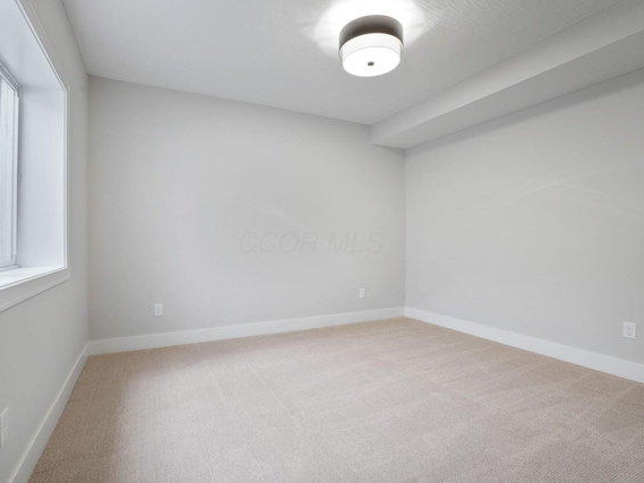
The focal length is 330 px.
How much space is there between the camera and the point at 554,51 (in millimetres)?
2478

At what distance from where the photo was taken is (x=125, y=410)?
200cm

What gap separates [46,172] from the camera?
196 centimetres

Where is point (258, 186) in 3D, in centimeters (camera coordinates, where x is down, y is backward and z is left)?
(-61, -367, 71)

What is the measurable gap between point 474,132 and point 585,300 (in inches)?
78.0

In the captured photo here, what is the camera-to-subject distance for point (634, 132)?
8.54 feet

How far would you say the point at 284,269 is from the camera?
12.6 ft

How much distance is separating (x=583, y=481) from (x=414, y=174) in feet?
11.9

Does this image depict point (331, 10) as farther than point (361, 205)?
No

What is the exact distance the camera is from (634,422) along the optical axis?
1.98 metres

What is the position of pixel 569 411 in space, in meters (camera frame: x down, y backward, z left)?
(1.03, -2.09, -1.51)

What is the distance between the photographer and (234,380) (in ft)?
8.12

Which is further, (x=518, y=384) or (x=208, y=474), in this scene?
(x=518, y=384)

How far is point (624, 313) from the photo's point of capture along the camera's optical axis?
267 cm

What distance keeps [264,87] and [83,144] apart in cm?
167

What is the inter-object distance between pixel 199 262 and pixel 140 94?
171 cm

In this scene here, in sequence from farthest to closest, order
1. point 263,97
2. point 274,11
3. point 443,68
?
point 263,97, point 443,68, point 274,11

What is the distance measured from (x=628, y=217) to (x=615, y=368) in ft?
3.85

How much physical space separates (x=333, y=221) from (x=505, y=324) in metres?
2.16

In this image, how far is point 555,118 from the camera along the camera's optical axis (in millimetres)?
3054

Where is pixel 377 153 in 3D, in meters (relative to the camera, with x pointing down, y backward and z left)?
(-1.18, -4.50, -0.73)

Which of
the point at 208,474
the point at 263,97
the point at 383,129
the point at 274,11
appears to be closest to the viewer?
the point at 208,474

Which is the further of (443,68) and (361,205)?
(361,205)
